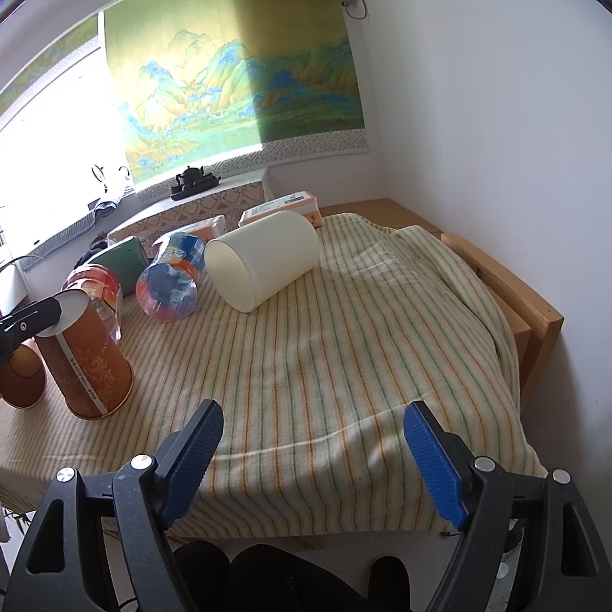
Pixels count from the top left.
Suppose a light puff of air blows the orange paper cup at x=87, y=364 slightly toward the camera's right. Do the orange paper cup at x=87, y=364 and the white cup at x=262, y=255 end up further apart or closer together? closer together
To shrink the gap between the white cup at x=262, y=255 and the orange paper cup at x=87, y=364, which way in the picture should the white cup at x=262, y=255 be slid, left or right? left
